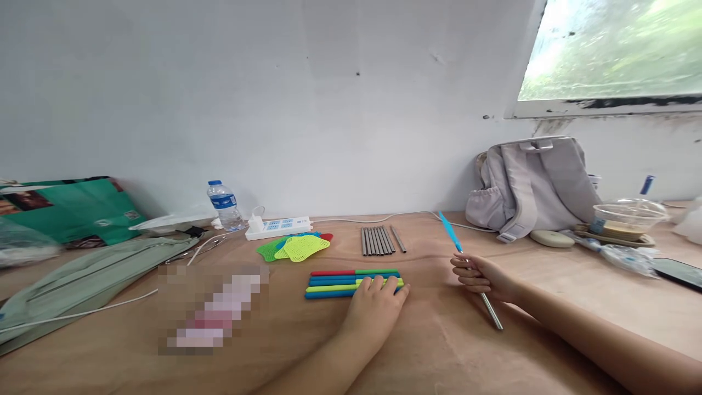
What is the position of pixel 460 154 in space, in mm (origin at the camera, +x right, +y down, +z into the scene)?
(369, -209, 618)

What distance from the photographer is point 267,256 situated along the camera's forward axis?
17.65 inches

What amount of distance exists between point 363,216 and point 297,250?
30.9 centimetres

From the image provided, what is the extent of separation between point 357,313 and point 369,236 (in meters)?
0.305

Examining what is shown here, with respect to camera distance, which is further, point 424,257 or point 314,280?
point 424,257

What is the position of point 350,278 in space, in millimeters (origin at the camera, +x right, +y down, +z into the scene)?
(-11, 213, 356)

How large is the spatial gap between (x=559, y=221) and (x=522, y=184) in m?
0.180

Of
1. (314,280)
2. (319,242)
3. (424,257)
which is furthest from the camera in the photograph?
(319,242)

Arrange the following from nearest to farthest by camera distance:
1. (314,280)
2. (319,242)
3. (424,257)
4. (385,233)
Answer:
(314,280) → (424,257) → (319,242) → (385,233)

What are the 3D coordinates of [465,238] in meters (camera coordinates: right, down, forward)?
(0.331, 0.155, 0.529)

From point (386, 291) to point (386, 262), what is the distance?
137mm

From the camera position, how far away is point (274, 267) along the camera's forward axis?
16.19 inches

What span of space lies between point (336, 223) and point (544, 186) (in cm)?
67.6

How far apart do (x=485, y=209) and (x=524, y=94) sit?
0.538 meters

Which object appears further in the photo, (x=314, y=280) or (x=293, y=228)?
(x=293, y=228)

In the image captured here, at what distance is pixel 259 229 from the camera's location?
540 millimetres

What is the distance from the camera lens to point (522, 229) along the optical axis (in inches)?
18.04

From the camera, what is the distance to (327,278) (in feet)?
1.187

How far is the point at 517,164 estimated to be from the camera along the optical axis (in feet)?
1.751

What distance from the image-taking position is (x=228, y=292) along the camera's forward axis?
1.027 ft

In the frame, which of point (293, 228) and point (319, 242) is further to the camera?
point (293, 228)

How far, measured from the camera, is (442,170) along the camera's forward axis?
2.060 ft

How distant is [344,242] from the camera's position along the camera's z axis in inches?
19.65
